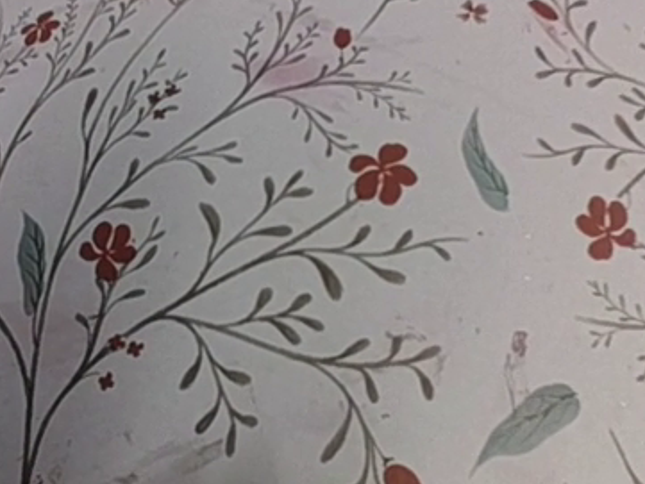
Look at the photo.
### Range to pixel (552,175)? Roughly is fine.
Roughly 16 centimeters

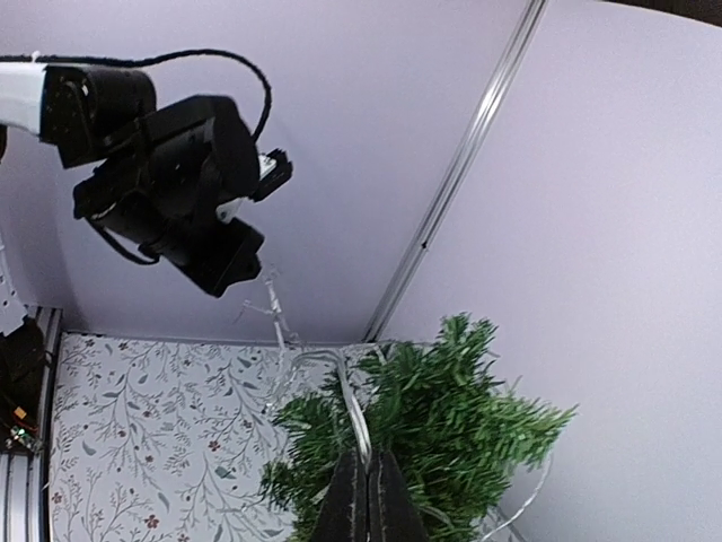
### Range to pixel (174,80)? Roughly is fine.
Roughly 49 centimeters

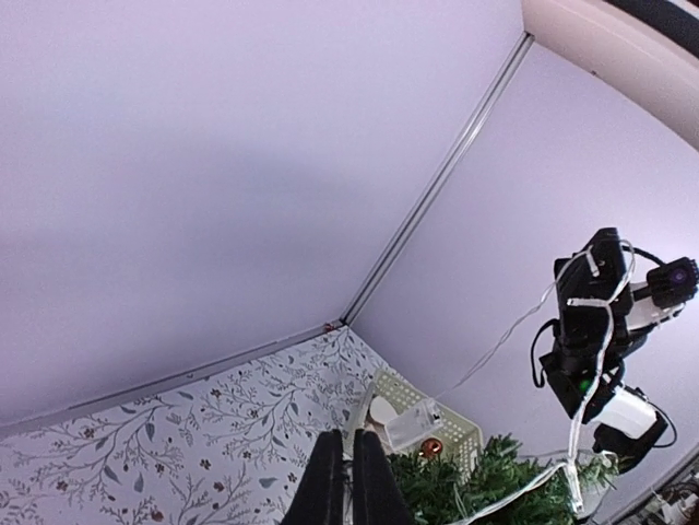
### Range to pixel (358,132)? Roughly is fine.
Roughly 55 centimeters

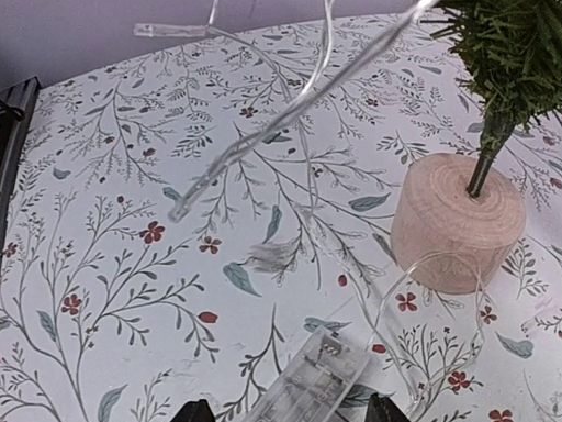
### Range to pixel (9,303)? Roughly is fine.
Roughly 21 centimeters

